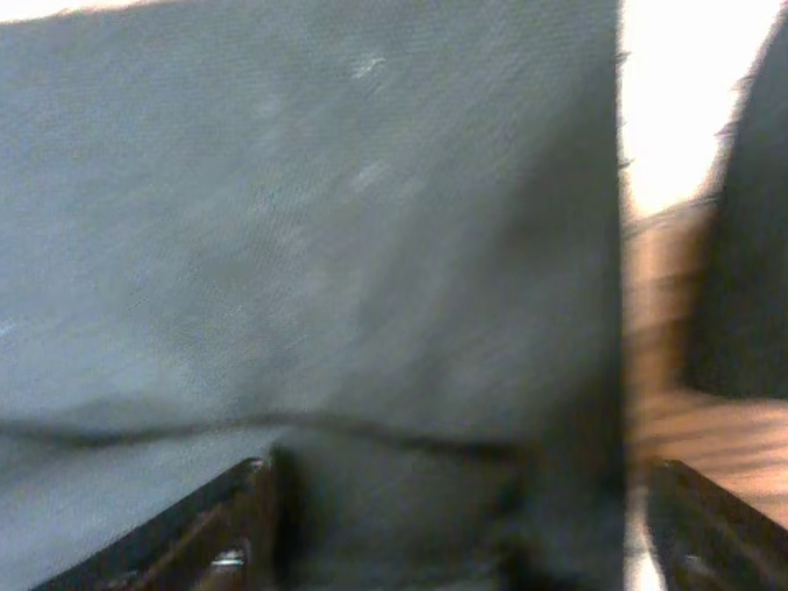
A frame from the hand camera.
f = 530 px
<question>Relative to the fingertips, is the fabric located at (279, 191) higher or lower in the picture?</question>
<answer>The fabric located at (279, 191) is higher in the picture.</answer>
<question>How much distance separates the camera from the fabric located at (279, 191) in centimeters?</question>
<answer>Close to 10.5 centimetres.</answer>
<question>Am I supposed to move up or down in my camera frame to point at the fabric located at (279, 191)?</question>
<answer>Up, in its own frame.</answer>
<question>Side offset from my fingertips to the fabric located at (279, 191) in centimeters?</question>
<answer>Close to 3.5 centimetres left.</answer>
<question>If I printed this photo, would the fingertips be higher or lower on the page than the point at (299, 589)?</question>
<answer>In the photo, the fingertips appear higher than the point at (299, 589).</answer>
